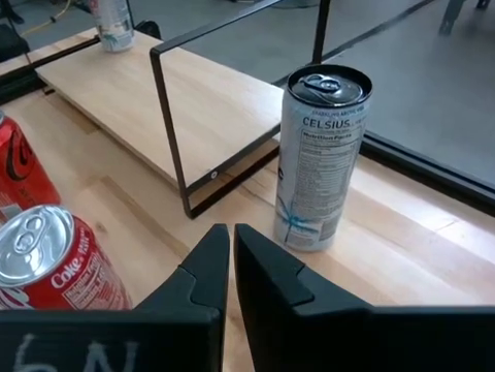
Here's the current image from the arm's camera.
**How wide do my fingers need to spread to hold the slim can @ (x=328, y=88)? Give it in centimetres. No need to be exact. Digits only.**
5

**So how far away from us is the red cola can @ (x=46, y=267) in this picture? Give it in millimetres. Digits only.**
182

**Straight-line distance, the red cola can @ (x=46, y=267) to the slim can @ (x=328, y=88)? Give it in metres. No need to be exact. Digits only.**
0.20

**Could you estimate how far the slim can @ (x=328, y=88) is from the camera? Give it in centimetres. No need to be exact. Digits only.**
21

